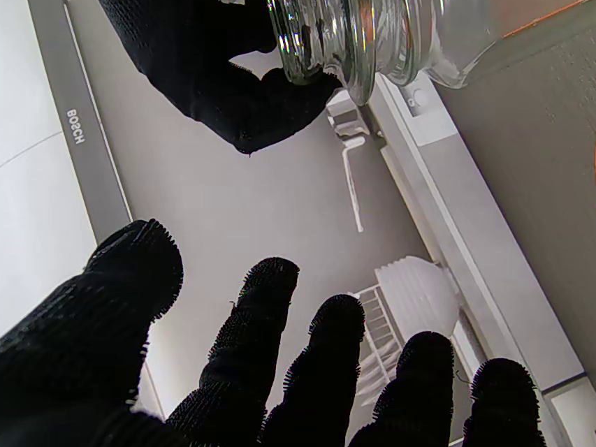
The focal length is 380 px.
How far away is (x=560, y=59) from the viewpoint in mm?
285

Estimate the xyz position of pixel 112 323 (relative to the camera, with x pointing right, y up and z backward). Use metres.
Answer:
(-0.032, -0.017, -0.065)

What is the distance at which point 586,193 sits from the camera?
31.9 cm

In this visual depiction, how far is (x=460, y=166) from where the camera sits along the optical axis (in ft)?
1.658

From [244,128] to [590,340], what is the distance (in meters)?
0.425

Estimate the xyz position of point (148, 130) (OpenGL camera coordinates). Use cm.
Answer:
(-20.2, 12.5, -50.8)

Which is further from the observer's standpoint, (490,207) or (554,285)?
(490,207)

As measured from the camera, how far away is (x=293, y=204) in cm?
48.3

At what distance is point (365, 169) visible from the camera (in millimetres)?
498

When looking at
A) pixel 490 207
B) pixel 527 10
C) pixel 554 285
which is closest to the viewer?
pixel 527 10

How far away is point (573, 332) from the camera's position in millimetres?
429

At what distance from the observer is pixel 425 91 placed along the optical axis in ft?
1.741

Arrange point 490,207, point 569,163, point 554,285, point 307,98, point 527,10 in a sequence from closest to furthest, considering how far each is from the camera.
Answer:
point 527,10 < point 307,98 < point 569,163 < point 554,285 < point 490,207

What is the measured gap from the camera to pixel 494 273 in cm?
47.0

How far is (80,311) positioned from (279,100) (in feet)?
0.529

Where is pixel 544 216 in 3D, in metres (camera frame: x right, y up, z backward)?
(0.249, 0.007, -0.395)

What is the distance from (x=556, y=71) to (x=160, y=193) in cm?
42.5

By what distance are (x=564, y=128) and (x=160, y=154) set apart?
0.437 metres

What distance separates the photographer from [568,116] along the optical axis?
303 mm

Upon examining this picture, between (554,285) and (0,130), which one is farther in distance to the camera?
(0,130)

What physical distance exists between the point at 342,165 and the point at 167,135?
237mm

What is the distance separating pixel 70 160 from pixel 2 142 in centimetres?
11.0

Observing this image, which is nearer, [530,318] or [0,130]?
[530,318]
